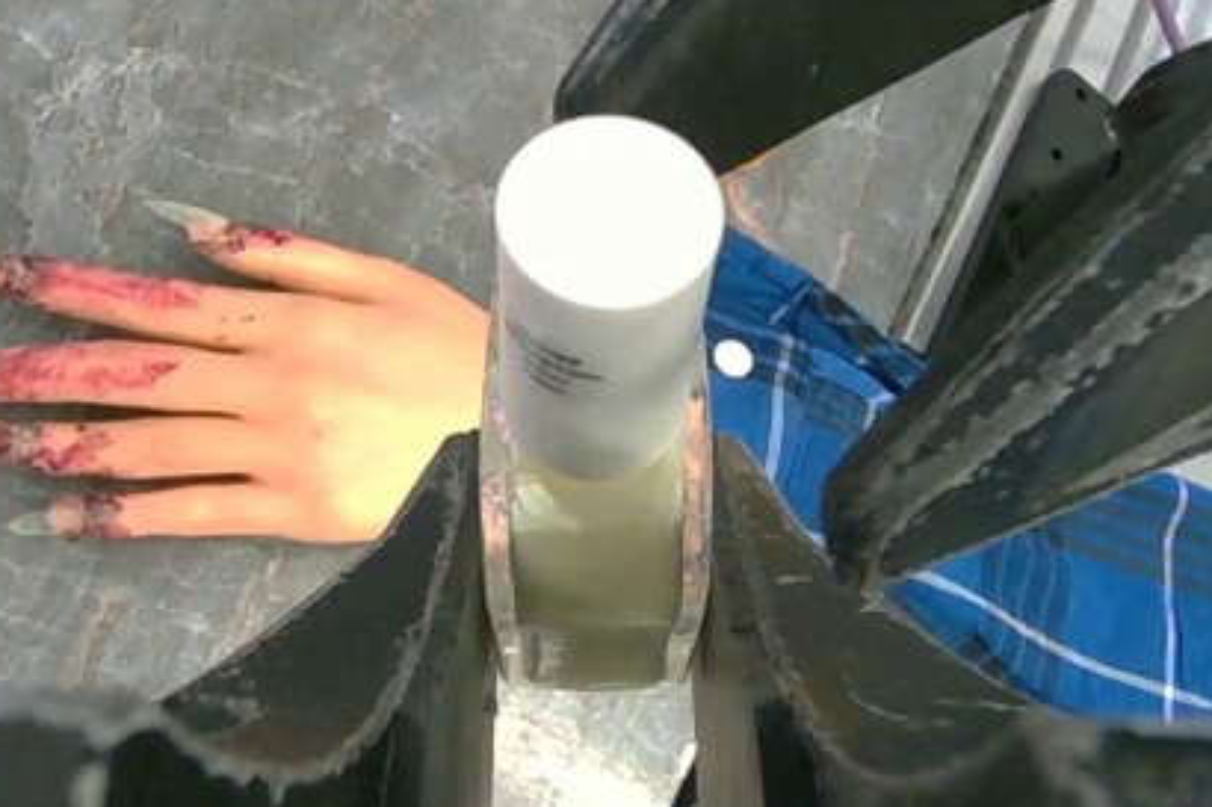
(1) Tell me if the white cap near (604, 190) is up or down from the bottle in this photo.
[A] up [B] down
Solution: [A]
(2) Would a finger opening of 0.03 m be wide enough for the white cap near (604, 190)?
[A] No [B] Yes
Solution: [B]
